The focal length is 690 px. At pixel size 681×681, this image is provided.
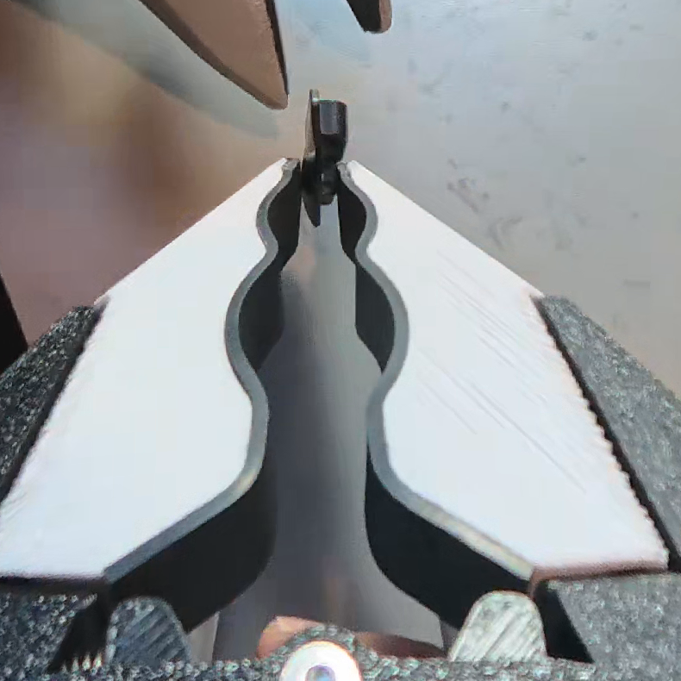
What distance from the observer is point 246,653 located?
15.1cm

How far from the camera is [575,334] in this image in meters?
0.09

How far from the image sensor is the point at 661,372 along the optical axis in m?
0.16

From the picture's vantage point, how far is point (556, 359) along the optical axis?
8.9 centimetres

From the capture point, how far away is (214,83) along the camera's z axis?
0.569ft

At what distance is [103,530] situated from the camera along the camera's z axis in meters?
0.07
